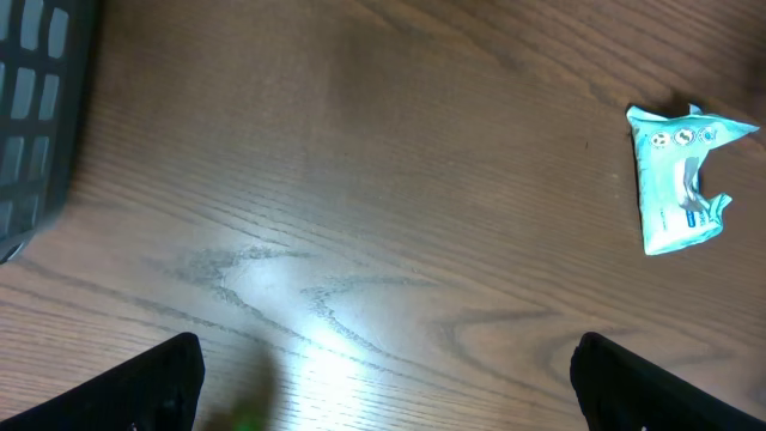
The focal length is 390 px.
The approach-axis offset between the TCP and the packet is 22 centimetres.
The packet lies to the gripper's right.
